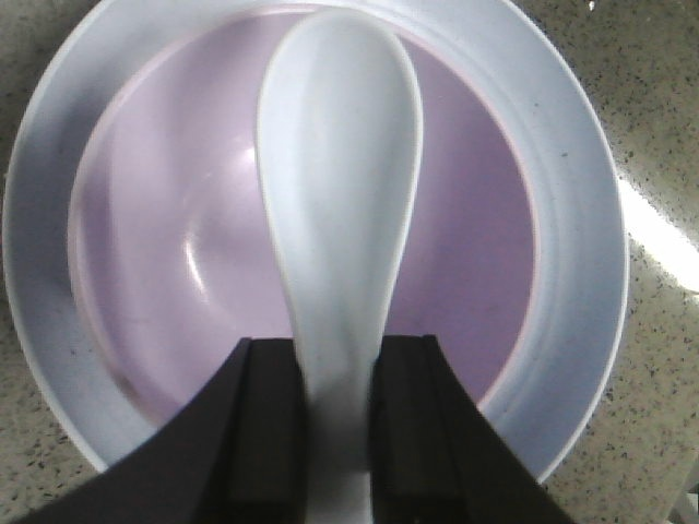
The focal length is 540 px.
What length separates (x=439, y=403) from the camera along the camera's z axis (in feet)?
0.30

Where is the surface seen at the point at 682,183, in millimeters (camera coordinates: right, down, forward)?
(176, -28, 276)

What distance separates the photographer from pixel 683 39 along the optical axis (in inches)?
11.08

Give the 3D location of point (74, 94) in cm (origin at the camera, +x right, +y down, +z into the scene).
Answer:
(-7.8, -4.4, 16.3)

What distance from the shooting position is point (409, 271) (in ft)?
0.65

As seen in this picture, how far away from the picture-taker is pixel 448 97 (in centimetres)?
17.7

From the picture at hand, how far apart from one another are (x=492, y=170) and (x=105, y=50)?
5.09 inches

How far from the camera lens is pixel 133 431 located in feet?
0.55

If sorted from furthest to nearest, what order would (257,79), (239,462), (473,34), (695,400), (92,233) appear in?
(695,400) → (473,34) → (257,79) → (92,233) → (239,462)

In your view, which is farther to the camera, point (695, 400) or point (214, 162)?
point (695, 400)

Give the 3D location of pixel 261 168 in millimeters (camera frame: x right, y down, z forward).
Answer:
(-15, -15, 112)

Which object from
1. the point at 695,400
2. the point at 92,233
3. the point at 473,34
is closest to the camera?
the point at 92,233

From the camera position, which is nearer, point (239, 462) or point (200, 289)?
point (239, 462)

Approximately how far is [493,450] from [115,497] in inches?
1.99

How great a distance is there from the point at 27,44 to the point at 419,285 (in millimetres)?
163

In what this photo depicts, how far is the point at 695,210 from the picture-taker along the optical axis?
10.84 inches

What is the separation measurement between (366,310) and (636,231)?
20.9cm

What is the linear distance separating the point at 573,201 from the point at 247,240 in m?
0.14

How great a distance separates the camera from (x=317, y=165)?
0.379ft

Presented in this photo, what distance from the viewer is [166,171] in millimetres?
179

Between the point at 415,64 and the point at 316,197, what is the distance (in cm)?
8.1

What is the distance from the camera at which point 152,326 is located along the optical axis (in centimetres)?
16.5

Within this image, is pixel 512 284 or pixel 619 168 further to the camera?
pixel 619 168
